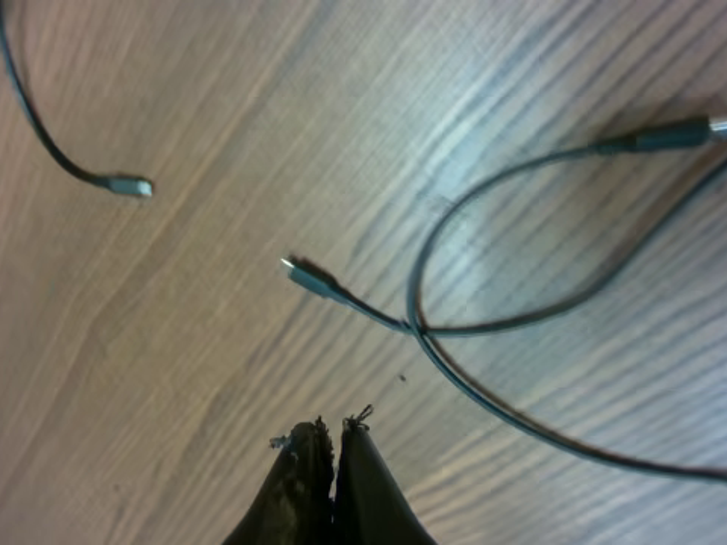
Question: Answer this for the image: the point at (x=32, y=189) closer to the camera than the point at (x=302, y=276)?
Answer: Nope

Question: So how far away from us is the point at (x=159, y=209) in this picture? No need to be exact. Answer in a sentence.
Answer: I'd say 293 millimetres.

Question: Find which of the point at (x=288, y=200) and the point at (x=87, y=373) lies farther from the camera. Answer in a sentence.
Answer: The point at (x=87, y=373) lies farther out.

Question: Tell me the distance from the viewpoint to the point at (x=118, y=24). No need to be exact. Tell me briefly.
Answer: Approximately 268 millimetres.

Question: What is the true 3D distance from the point at (x=302, y=276) to the point at (x=159, y=209)? No need to be exact. Tell me briefly.
Answer: Looks like 101 millimetres.

Question: What is the Euclidean distance between the point at (x=288, y=200) and the point at (x=118, y=24)? No need to be exact. Tell me briefly.
Answer: About 140 millimetres, straight-line.

